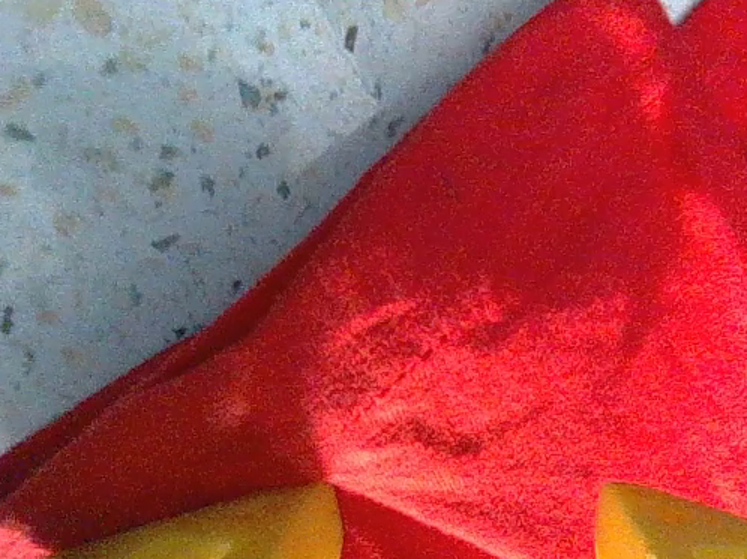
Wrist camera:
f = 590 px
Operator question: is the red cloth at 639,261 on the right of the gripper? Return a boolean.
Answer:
true
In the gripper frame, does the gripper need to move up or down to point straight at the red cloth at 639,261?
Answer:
up
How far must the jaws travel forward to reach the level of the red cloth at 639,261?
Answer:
3 centimeters
